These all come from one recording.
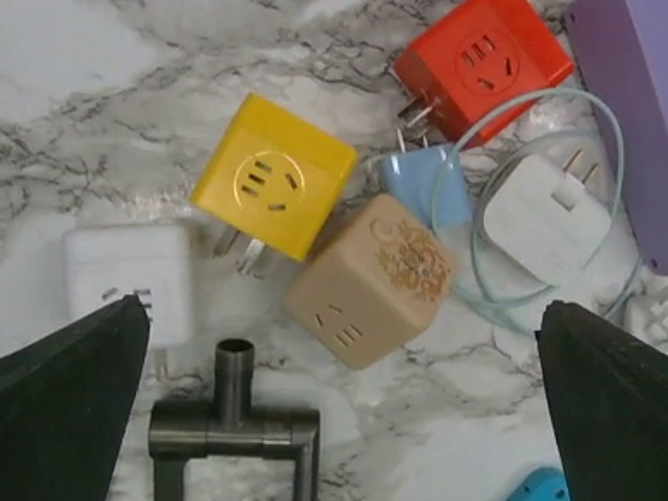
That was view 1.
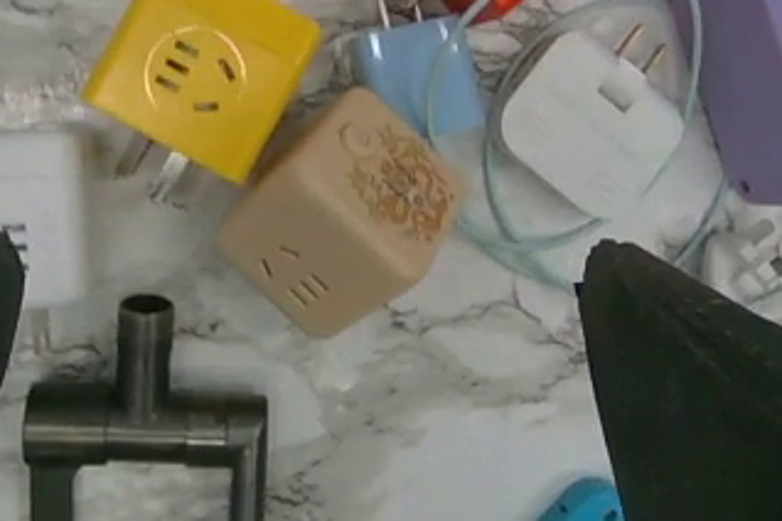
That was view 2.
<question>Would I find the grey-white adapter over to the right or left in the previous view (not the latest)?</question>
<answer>right</answer>
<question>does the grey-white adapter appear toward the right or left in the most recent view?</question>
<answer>right</answer>
